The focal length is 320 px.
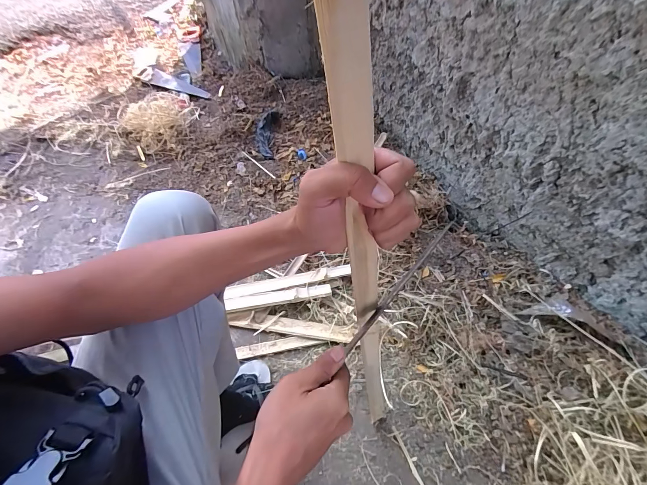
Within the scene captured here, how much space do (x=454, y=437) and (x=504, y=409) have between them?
0.383 feet

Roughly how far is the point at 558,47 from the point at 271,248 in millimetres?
686

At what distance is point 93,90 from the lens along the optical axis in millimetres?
1526

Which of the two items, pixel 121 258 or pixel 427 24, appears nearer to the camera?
pixel 121 258

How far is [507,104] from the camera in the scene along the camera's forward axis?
0.746m

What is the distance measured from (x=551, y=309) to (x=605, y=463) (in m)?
0.279

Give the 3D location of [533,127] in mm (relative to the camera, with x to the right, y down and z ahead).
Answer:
(460, -252, 711)

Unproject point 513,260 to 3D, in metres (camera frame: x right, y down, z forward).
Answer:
(0.502, 0.048, 0.858)

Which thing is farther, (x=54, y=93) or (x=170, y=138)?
(x=54, y=93)

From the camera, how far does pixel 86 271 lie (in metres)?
0.317

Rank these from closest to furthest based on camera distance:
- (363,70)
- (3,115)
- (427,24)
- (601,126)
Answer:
(363,70)
(601,126)
(427,24)
(3,115)

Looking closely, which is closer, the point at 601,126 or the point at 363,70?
the point at 363,70

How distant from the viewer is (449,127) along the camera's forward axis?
2.980 feet

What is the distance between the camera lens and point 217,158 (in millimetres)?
1194

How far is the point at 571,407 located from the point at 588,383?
0.080 metres

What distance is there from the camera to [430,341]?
77.5cm

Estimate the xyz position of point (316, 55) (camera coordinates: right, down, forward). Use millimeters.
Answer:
(-28, -781, 1354)

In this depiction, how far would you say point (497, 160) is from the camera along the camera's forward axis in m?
0.811

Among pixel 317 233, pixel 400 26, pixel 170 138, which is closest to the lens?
pixel 317 233

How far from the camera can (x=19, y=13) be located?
182.4 centimetres

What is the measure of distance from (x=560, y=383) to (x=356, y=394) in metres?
0.418

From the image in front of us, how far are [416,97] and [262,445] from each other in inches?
38.61

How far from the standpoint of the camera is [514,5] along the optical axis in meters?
0.637
